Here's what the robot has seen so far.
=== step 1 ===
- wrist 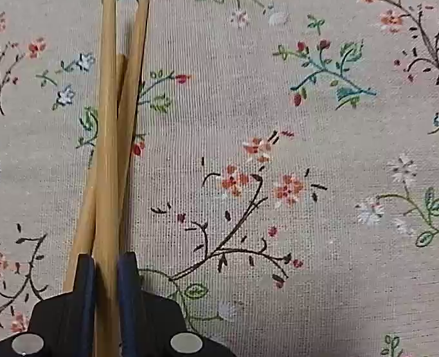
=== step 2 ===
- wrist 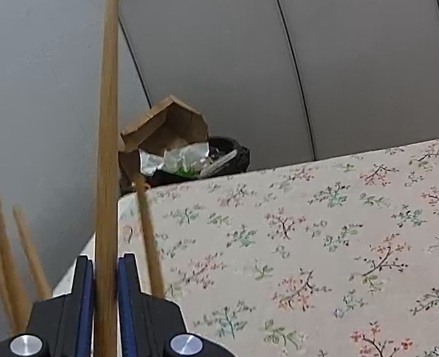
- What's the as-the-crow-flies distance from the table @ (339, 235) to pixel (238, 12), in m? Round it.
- 0.65 meters
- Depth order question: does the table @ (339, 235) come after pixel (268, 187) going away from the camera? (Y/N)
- N
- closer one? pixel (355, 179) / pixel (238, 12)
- pixel (355, 179)
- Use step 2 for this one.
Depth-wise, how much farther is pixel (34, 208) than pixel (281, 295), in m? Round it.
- 0.21 meters
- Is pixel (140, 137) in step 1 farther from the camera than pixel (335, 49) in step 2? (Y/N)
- N
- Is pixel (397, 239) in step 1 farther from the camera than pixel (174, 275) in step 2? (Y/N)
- N
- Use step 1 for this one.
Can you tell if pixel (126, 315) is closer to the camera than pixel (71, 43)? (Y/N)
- Y
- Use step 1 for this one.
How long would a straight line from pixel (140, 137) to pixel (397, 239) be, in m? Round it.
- 0.11 meters
